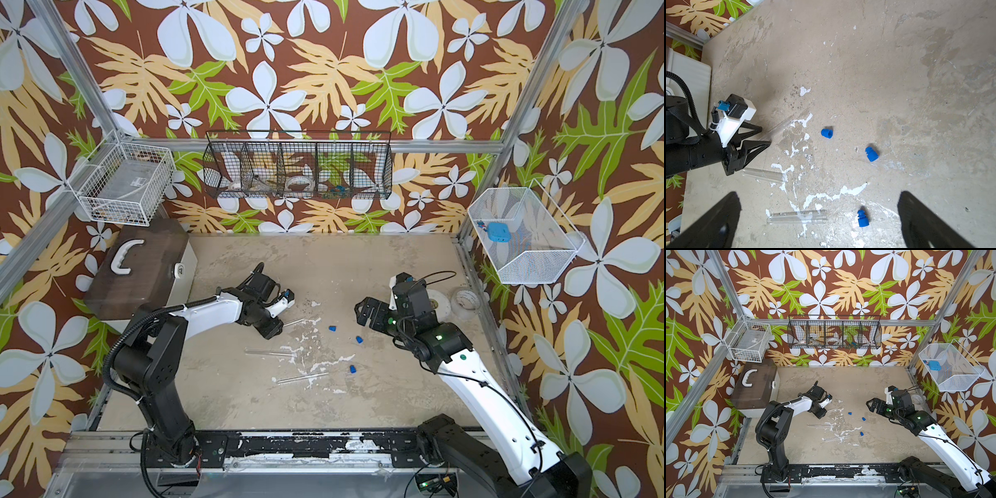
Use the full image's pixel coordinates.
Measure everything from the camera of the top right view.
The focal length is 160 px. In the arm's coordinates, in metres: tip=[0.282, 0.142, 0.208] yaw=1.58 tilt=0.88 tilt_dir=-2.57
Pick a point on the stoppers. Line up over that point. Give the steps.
Stoppers: pixel (826, 132)
Where the gripper would land: (886, 171)
Error right in the image ≈ -0.099 m
Error up in the image ≈ 0.060 m
Image right, in the arm's axes = (cos(yaw), sin(yaw)) = (cos(1.58), sin(1.58)) = (-0.009, 1.000)
Image up, in the arm's axes = (-sin(yaw), cos(yaw)) = (-1.000, -0.009)
Move = error right × image right + error up × image up = -0.099 × (-0.009, 1.000) + 0.060 × (-1.000, -0.009) = (-0.059, -0.100) m
Goal = tip + move = (0.282, 0.142) + (-0.059, -0.100) = (0.223, 0.042) m
Length of the move = √((-0.059)² + (-0.100)²) = 0.116 m
Lined up before the move (within 0.02 m)? 0.116 ≥ 0.02, so no
